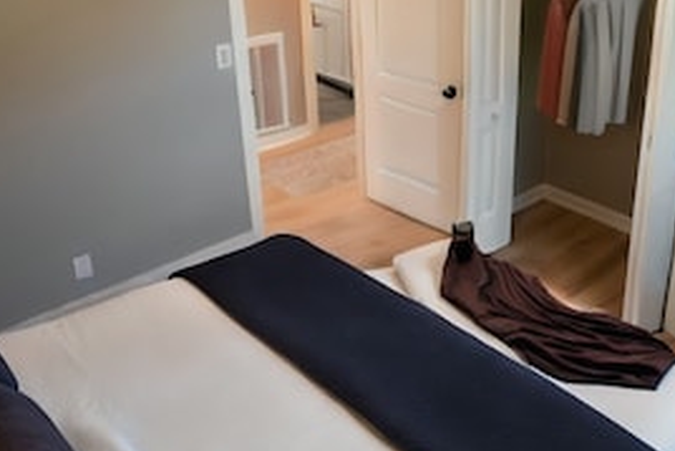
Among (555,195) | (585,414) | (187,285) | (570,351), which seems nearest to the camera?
(585,414)

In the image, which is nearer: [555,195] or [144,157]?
[144,157]

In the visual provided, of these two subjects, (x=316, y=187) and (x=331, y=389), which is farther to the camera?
(x=316, y=187)

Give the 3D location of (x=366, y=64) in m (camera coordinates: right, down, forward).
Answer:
(0.17, -0.90, 4.12)

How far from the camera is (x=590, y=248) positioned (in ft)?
13.0

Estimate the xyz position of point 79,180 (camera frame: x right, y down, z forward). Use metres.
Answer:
(-1.07, -0.21, 3.46)

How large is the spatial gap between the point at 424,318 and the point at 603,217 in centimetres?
225

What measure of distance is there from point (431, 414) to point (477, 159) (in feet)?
6.61

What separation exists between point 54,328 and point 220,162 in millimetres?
1526

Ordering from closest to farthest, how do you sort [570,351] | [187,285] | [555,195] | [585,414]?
1. [585,414]
2. [570,351]
3. [187,285]
4. [555,195]

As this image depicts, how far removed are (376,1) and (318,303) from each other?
2.00 metres

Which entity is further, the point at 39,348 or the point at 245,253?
the point at 245,253

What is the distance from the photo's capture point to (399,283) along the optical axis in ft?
8.71

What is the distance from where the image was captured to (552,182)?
4410 mm

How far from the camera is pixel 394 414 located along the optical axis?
77.3 inches

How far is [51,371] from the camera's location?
2.27 meters

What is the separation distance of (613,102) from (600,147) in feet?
1.85

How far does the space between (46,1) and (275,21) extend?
2.11 meters

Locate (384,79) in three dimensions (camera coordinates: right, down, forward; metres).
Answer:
(0.26, -0.80, 4.04)

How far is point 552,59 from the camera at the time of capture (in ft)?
11.4

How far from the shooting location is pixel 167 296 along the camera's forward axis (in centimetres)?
260

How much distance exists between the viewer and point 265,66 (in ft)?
16.9

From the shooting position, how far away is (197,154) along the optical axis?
375 centimetres
